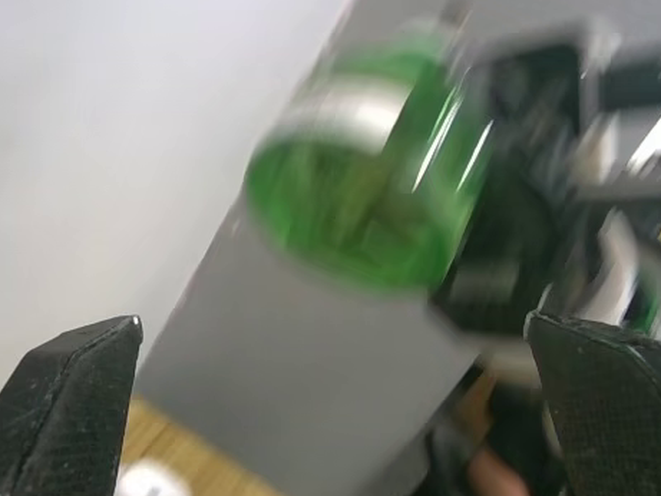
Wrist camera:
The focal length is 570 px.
The depth of pixel (565, 235) is 18.5 cm.
Pixel (575, 50) lies at roughly 19.5 cm from the camera.
The camera sees pixel (468, 472) at a depth of 88.4 cm.
The real-world distance between pixel (468, 472) and pixel (134, 343) is approximately 89.0 cm.
The 3D distance between pixel (638, 205) and pixel (519, 260) comes to 3.9 cm.
The z-distance from the camera to pixel (541, 148) is 19.5 cm.
From the viewpoint of this photo, pixel (519, 260) is 18.8 cm away.
Pixel (638, 205) is at a depth of 18.4 cm.
